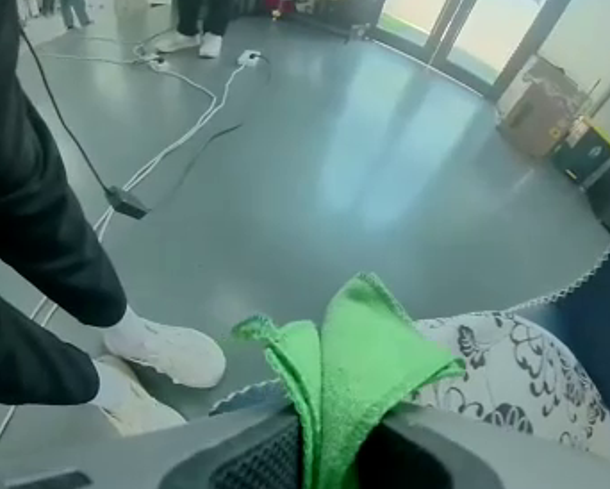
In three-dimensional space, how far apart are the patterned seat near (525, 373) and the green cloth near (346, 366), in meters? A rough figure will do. Approximately 0.17m.
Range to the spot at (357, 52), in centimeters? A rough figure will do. About 197cm.
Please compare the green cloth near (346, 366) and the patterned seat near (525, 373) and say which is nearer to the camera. I'd say the green cloth.
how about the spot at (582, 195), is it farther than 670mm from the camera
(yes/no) Yes
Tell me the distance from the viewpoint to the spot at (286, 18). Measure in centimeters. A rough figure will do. 217cm, roughly.
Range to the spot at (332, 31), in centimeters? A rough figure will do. It's roughly 220cm from the lens.
